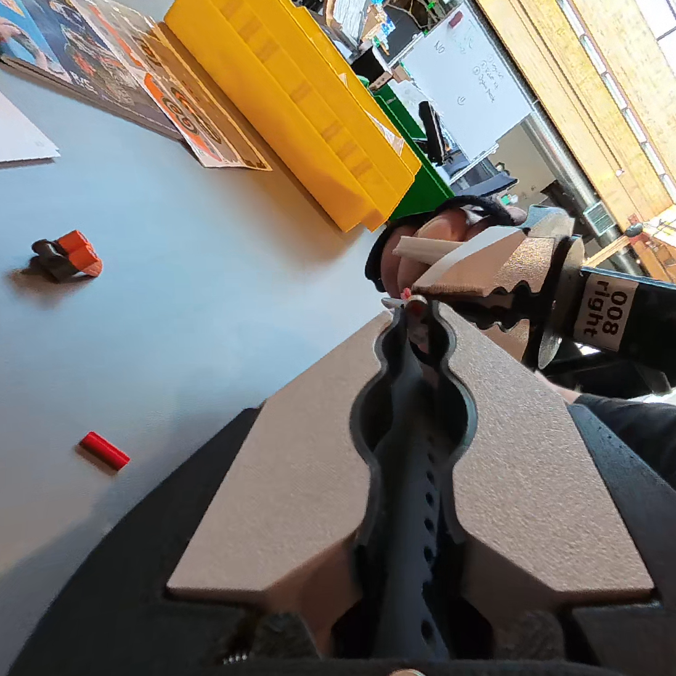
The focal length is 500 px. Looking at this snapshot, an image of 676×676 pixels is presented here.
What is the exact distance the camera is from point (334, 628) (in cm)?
20.8

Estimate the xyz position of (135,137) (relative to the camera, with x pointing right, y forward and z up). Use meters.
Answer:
(-0.120, 0.346, 0.124)

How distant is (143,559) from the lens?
0.239ft

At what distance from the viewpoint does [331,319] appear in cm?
40.3

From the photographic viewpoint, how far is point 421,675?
5.0 centimetres

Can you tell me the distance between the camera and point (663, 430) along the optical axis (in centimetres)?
37.7

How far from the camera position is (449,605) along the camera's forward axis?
0.772 feet

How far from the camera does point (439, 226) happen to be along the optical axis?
213mm

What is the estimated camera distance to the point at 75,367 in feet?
0.658

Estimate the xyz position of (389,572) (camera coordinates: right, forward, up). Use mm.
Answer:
(27, 226, -110)

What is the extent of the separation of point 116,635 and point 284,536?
2.2cm

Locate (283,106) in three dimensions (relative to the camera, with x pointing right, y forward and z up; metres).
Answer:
(-0.045, 0.532, 0.233)

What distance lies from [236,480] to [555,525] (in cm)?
5.0

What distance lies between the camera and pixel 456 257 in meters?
0.168
